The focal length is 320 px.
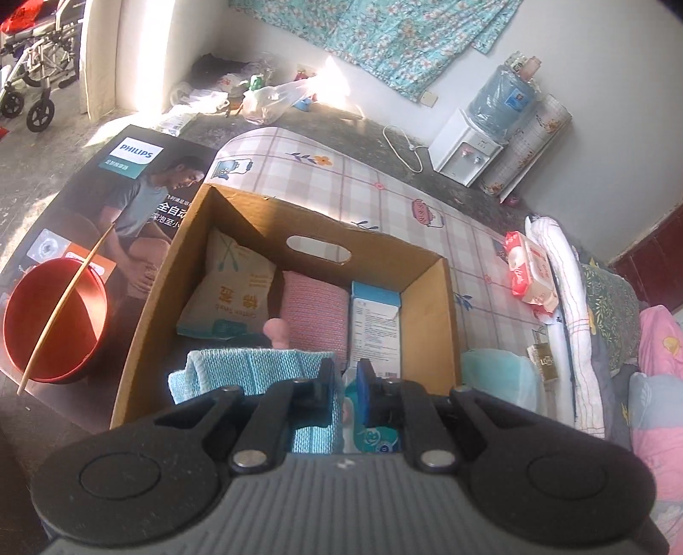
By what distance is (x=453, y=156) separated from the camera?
1617 mm

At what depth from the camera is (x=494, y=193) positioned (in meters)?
1.84

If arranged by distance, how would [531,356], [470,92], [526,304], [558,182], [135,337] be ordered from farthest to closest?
[558,182], [470,92], [526,304], [531,356], [135,337]

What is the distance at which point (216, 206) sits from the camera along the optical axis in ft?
1.04

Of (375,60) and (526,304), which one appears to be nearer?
(526,304)

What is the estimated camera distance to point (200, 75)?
1212 mm

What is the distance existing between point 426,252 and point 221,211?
0.786 feet

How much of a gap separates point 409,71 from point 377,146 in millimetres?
482

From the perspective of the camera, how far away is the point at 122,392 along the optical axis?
175 mm

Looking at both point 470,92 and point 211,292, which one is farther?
point 470,92

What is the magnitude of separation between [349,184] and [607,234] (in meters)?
2.76

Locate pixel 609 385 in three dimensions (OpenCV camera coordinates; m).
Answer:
(0.542, 0.198, 0.468)

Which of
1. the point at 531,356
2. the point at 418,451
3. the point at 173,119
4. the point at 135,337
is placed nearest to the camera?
the point at 418,451

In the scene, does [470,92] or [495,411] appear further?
[470,92]

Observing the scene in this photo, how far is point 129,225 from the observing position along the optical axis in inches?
16.02

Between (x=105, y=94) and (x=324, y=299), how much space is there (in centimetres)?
150.4

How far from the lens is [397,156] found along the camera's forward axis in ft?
5.32

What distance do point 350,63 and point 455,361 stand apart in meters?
1.72

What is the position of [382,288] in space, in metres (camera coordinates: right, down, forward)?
(0.049, -0.001, 0.432)

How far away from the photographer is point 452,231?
0.62 metres

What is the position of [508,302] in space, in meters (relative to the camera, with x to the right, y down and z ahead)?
(0.324, 0.025, 0.582)

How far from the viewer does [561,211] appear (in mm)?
2004

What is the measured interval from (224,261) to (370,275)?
0.18 metres
